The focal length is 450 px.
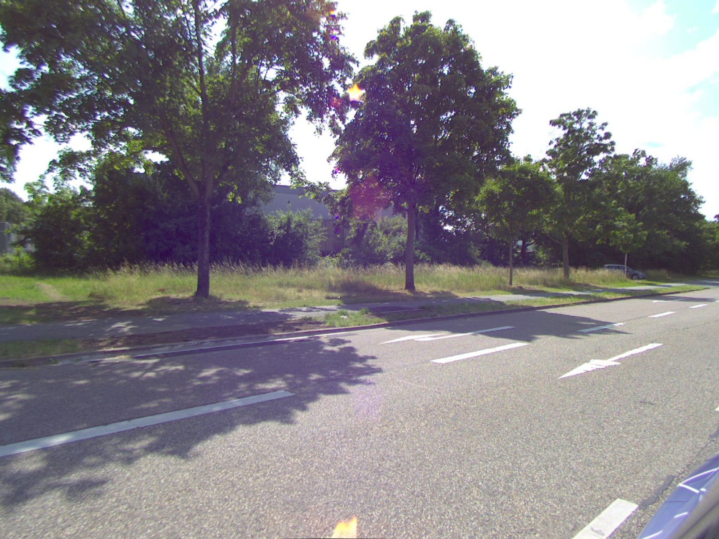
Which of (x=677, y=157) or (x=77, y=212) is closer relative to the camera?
(x=77, y=212)

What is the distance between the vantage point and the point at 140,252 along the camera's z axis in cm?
2592

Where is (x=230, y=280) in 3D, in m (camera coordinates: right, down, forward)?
(-5.48, 0.45, 18.63)

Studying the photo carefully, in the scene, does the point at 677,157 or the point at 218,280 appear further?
the point at 677,157

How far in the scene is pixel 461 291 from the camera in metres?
22.2

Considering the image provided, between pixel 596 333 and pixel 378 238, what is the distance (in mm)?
28167

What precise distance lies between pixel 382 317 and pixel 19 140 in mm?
10285

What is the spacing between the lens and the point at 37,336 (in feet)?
26.3

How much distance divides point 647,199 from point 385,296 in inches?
1975

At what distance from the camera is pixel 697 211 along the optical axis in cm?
6602

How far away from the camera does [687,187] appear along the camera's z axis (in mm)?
55093

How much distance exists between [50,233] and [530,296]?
27571mm

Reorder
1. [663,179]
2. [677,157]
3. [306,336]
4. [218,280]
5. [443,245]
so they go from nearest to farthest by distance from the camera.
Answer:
1. [306,336]
2. [218,280]
3. [443,245]
4. [663,179]
5. [677,157]

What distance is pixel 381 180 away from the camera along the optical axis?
2414 centimetres

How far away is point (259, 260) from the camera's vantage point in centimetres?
3297

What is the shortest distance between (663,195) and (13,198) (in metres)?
97.8

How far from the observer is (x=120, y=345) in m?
7.59

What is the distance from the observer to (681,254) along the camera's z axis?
214 feet

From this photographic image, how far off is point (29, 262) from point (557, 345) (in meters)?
32.0

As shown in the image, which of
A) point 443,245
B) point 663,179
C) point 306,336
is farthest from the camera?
point 663,179

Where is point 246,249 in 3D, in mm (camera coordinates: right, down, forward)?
(-8328, -1447, 32353)

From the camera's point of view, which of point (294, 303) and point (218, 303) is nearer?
point (218, 303)

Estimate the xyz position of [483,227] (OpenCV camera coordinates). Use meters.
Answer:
(14.70, -4.90, 54.13)
